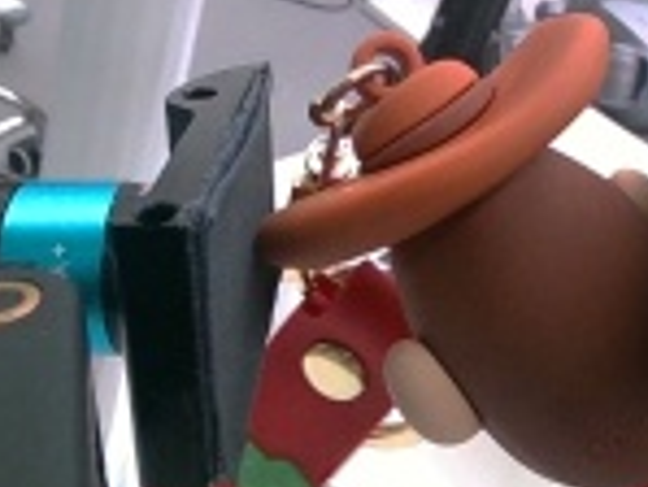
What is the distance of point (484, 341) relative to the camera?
4.03 inches

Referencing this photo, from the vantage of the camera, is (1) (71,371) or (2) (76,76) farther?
(2) (76,76)

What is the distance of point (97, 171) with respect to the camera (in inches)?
5.98

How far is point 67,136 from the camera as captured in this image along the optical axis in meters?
0.150

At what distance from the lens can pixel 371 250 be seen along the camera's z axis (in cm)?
10.0

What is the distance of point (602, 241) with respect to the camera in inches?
4.00

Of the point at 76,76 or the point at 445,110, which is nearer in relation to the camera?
the point at 445,110

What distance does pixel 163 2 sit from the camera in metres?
0.133

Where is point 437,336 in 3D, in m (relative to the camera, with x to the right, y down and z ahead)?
(0.013, 0.010, 0.110)

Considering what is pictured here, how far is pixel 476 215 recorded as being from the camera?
102 millimetres

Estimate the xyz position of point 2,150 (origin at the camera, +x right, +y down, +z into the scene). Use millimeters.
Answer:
(-474, -142, 1426)

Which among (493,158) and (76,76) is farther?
(76,76)

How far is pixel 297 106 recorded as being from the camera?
6.290 ft

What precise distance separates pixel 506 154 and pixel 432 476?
306 millimetres

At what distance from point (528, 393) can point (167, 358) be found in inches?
1.56

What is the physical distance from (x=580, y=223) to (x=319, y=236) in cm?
2.9

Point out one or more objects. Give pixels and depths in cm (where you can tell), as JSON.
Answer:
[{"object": "red tag", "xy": [310, 432]}, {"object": "post", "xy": [123, 41], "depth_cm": 13.7}]
